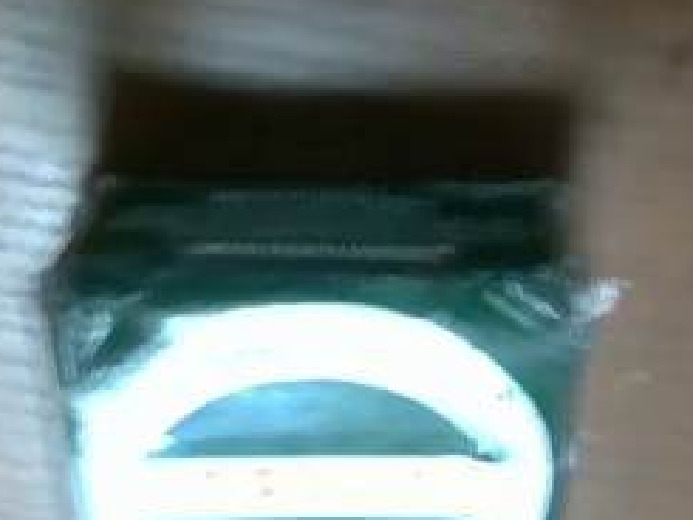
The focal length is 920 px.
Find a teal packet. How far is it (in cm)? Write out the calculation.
Pixel: (321, 340)
Edges: (65, 407), (572, 411)
Apparent size = √((572 - 65)² + (411 - 407)²) = 507 px
Physical size ≈ 5.8 cm
Distance = focal length · physical size / apparent size = 920 · 5.8 / 507 = 10.5 cm
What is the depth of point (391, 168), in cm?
12.3
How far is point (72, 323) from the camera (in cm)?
10.2
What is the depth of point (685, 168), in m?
0.12
